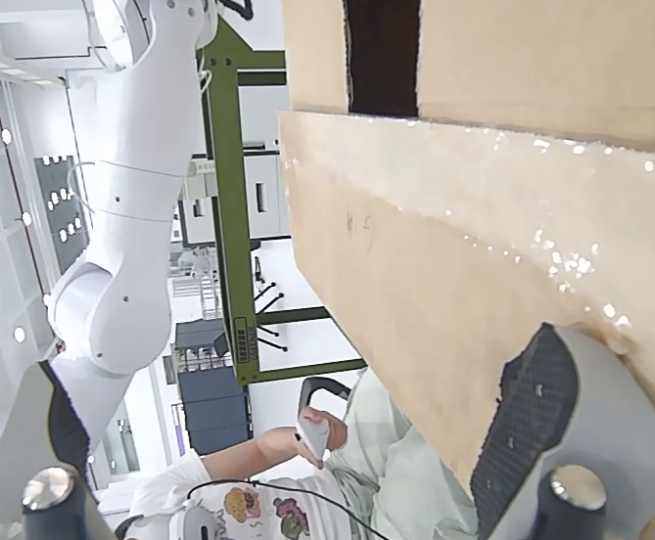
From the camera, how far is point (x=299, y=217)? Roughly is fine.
Looks like 31 centimetres.
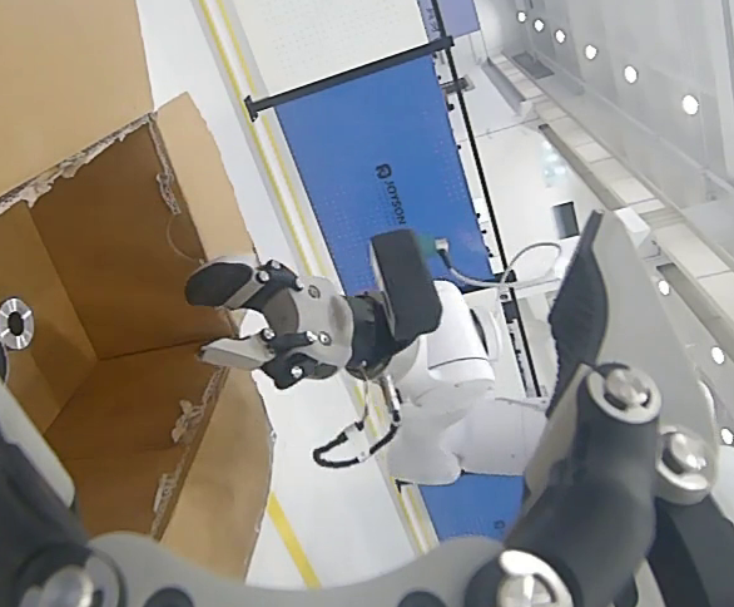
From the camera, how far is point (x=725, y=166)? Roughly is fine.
Looks like 640 centimetres.
